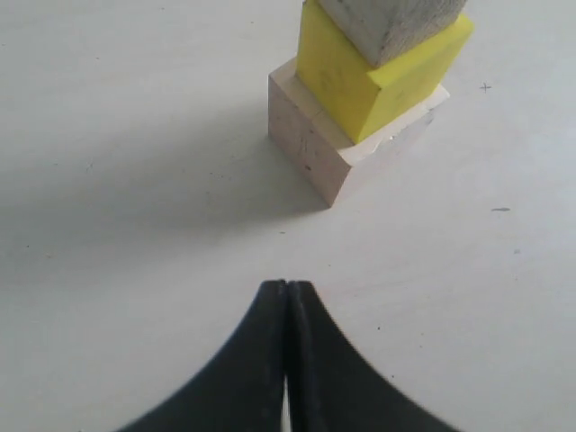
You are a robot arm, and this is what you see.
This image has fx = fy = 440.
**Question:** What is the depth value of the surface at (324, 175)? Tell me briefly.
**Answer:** The depth is 295 millimeters.

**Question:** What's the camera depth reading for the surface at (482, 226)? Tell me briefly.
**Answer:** Looks like 327 millimeters.

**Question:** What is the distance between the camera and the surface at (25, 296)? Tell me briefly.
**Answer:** 294 millimeters or so.

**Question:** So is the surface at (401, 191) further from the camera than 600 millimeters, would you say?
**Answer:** No

